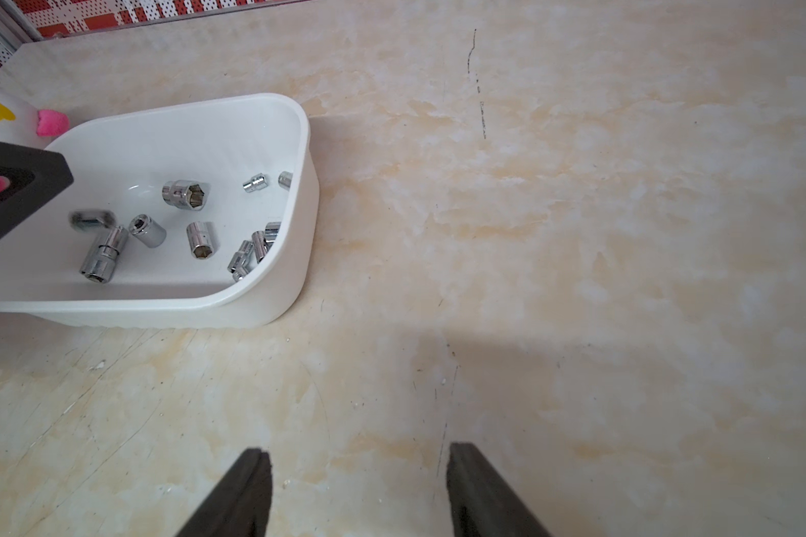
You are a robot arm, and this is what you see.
Counting only the direction the gripper points, the slim chrome socket at (148,232) is ahead of the jaw tips by 21.7 cm.
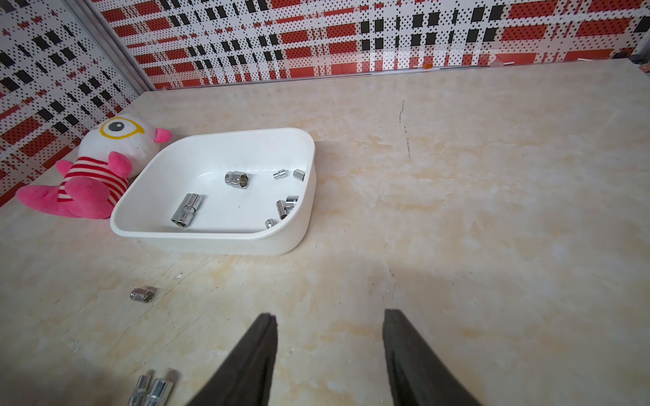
Counting only the direction the gripper points, the slim chrome socket at (183,215) is ahead of the jaw tips by 22.1 cm.
